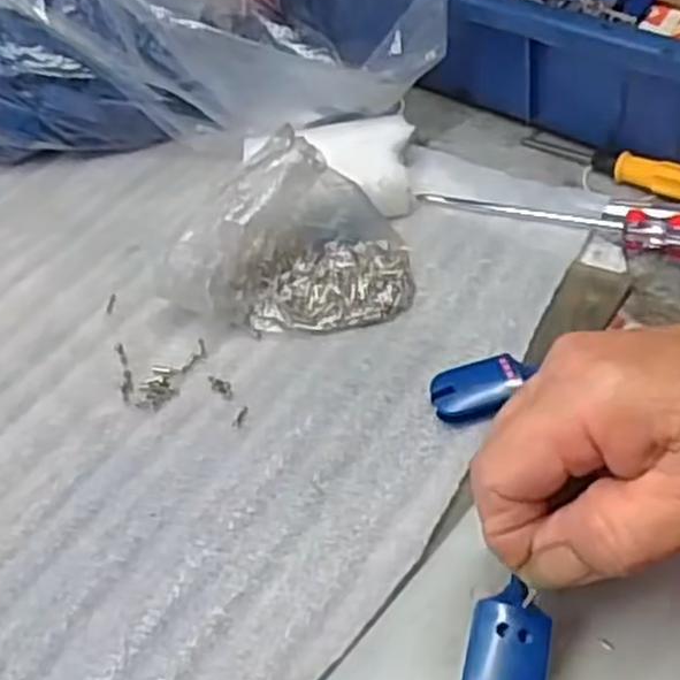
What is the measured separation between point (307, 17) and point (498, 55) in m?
0.128

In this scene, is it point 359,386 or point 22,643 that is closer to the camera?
point 22,643

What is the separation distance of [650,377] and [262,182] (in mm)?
194

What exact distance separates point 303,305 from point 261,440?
0.230 feet

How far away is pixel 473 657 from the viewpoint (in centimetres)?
24.2

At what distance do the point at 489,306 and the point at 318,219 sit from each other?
85 mm

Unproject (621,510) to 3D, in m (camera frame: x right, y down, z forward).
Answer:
(0.070, 0.042, 0.215)

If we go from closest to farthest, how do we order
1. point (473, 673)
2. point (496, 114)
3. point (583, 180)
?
point (473, 673) → point (583, 180) → point (496, 114)

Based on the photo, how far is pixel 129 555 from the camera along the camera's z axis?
1.046ft

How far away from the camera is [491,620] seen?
0.802 ft

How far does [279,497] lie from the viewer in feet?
1.071

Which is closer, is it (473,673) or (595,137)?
(473,673)

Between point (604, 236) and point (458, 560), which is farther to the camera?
point (604, 236)

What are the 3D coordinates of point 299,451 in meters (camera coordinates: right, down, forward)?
(-0.015, 0.042, 0.339)

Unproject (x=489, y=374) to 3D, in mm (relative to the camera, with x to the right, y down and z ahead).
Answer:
(59, 13, 340)

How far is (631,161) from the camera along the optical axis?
0.421 meters

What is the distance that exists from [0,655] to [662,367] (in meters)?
0.229

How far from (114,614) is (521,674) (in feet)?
0.459

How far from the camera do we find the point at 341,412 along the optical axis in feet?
1.144

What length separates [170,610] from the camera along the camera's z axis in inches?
11.92

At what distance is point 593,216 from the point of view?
410 mm

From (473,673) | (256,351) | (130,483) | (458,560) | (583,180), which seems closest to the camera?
(473,673)

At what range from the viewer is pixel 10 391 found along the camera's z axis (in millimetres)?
378
